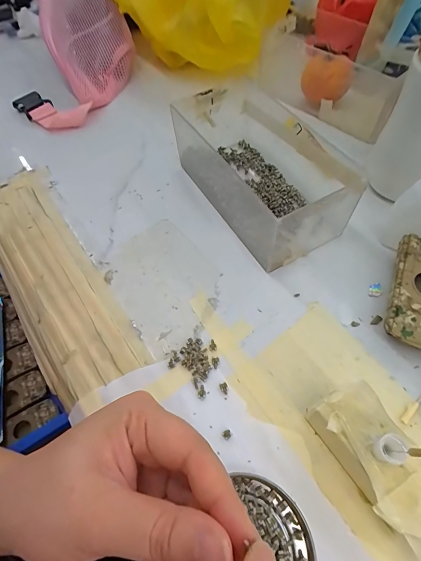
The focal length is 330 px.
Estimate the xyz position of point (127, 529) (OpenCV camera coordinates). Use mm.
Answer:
(-32, 97, 130)

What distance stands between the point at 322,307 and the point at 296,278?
0.110 ft

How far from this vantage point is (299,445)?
0.22 meters

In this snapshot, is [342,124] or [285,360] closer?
[285,360]

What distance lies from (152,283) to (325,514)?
206 mm

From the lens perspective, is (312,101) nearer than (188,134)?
No

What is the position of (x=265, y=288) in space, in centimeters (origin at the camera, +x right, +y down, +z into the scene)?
(4.8, 0.7, 28.8)

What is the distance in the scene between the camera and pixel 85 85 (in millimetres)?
430

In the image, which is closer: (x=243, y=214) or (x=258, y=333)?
(x=258, y=333)

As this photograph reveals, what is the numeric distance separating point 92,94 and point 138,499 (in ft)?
1.54

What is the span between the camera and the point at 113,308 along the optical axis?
277 mm

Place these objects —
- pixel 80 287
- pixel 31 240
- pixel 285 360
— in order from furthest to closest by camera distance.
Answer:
1. pixel 31 240
2. pixel 80 287
3. pixel 285 360

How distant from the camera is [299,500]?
206 millimetres

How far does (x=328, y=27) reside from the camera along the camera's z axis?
462mm

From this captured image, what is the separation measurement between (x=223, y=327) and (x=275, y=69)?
1.218 ft

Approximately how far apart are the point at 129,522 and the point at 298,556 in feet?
0.39

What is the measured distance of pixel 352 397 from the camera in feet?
0.66

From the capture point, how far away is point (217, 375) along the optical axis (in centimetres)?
24.7

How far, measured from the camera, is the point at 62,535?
133 mm

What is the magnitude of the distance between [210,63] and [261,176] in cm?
22.9

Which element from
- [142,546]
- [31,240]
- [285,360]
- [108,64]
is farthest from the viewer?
[108,64]

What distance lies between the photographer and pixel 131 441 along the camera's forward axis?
156 millimetres

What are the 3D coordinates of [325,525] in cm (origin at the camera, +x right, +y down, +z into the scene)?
(6.9, 14.6, 19.8)
